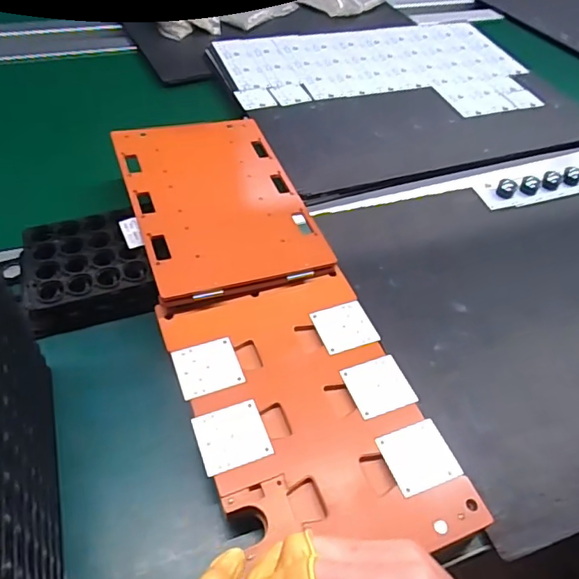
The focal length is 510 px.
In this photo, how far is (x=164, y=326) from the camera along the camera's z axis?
41.5cm

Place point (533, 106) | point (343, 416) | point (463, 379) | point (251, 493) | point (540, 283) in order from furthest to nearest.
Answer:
point (533, 106) > point (540, 283) > point (463, 379) > point (343, 416) > point (251, 493)

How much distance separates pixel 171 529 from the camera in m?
0.353

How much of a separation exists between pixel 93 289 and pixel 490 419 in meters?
0.353

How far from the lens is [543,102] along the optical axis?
0.734 m

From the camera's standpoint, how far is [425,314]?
485 millimetres

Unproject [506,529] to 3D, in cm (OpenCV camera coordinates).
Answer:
(15.6, 17.2, 36.2)

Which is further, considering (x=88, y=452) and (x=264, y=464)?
(x=88, y=452)

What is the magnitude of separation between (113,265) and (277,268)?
0.480 ft

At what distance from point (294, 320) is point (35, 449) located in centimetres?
21.1

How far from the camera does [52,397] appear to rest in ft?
1.334

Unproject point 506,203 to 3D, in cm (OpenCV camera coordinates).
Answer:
(25.5, -10.1, 59.4)

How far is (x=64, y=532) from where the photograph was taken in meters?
0.344

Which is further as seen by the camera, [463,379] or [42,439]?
[463,379]

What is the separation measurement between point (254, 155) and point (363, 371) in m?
0.266

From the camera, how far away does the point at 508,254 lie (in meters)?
0.543

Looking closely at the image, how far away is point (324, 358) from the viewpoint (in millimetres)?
408

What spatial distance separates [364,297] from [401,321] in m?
0.043

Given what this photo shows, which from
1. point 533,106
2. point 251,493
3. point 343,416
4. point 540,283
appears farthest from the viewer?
point 533,106

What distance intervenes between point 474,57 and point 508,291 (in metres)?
0.484

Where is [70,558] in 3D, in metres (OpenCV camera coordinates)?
(-0.145, 0.178, 0.335)

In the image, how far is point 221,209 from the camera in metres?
0.480

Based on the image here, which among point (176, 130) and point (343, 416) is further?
point (176, 130)
